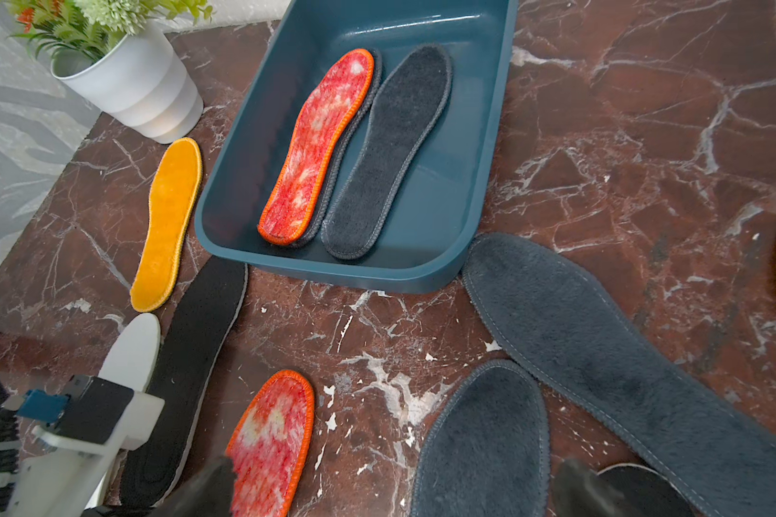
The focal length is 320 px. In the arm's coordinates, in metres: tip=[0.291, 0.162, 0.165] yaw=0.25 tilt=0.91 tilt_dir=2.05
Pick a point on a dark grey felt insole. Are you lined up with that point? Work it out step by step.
Dark grey felt insole: pixel (482, 470)
Spot straight below the gripper: (452, 455)
Gap right in the picture: about 0.021 m
Gap up in the picture: about -0.008 m
Picture right, in the arm's axes = (cos(yaw), sin(yaw)) = (cos(0.25), sin(0.25)) = (0.969, 0.247)
Picture up, in the arm's axes = (-sin(yaw), cos(yaw)) = (-0.247, 0.969)
Move = gap right * picture right + gap up * picture up = 0.021 * (0.969, 0.247) + (-0.008) * (-0.247, 0.969) = (0.022, -0.003) m
Target = tip + move = (0.291, 0.162) + (0.022, -0.003) = (0.313, 0.159) m
Length of the move = sqrt(0.022^2 + (-0.003)^2) = 0.022 m
Lined up (within 0.02 m)? 0.022 >= 0.02, so no
